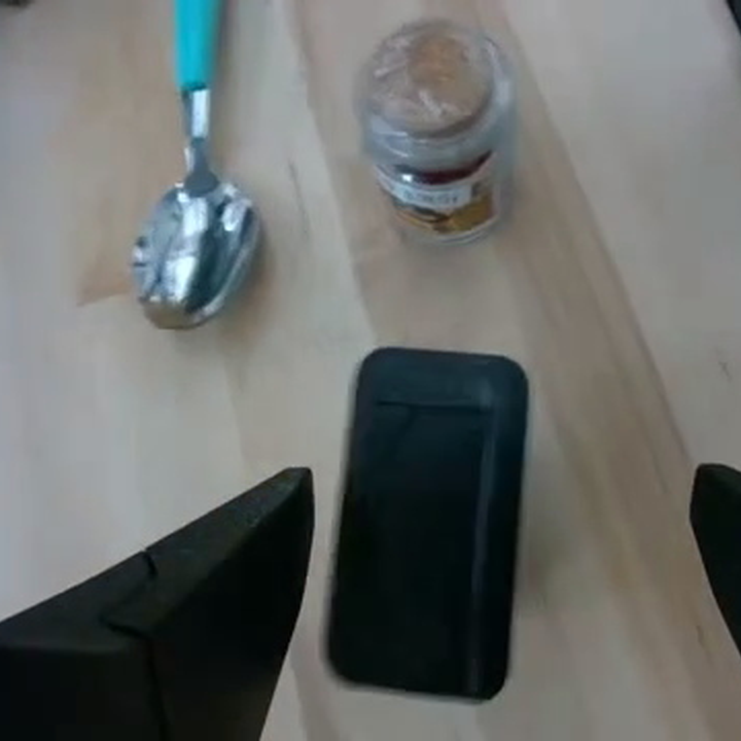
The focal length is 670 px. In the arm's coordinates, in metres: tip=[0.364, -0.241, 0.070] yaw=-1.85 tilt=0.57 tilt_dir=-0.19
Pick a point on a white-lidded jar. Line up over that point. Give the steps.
White-lidded jar: pixel (435, 110)
Where the gripper would land: (506, 492)
Offset right in the image ≈ -0.013 m
Offset up in the image ≈ 0.087 m
Image right, in the arm's axes = (cos(yaw), sin(yaw)) = (cos(-1.85), sin(-1.85)) = (-0.276, -0.961)
Image up, in the arm's axes = (-sin(yaw), cos(yaw)) = (0.961, -0.276)
Move = offset right * image right + offset up * image up = -0.013 * (-0.276, -0.961) + 0.087 * (0.961, -0.276) = (0.087, -0.012) m
Target = tip + move = (0.364, -0.241) + (0.087, -0.012) = (0.451, -0.253) m
Distance to move = sqrt(0.087^2 + (-0.012)^2) = 0.088 m
Lined up to begin with (within 0.02 m)? 0.088 >= 0.02, so no
